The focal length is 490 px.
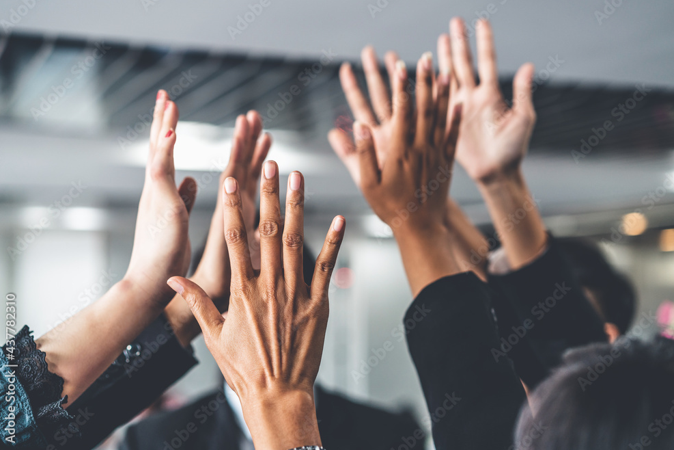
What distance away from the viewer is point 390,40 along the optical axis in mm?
2290

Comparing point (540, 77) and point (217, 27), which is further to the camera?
point (540, 77)

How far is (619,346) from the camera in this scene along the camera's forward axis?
0.73m

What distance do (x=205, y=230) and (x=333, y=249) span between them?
18.2ft

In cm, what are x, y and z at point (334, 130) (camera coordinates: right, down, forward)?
(0, -20, 104)

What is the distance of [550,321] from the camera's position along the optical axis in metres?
1.16

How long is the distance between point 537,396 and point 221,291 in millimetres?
541

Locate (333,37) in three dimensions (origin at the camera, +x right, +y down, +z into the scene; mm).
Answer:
(-16, -861, 2266)

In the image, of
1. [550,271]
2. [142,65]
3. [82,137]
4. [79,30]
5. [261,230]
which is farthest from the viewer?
[82,137]

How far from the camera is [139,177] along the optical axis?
13.5 ft

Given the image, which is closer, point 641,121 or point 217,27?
point 217,27

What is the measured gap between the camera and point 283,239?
1.95 feet

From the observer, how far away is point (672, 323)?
5.87 m

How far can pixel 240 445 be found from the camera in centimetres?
180

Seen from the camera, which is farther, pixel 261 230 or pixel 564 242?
pixel 564 242

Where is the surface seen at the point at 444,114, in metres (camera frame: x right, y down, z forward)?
(0.19, -0.20, 0.89)

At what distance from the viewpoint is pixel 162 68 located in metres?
2.62

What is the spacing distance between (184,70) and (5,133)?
1627mm

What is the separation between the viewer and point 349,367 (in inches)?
277

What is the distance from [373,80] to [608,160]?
15.5 feet

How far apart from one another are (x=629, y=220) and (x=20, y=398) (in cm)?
676

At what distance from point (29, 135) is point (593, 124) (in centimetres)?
419

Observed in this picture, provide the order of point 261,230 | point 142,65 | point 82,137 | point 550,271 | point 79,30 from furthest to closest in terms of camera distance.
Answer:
point 82,137 > point 142,65 > point 79,30 > point 550,271 > point 261,230
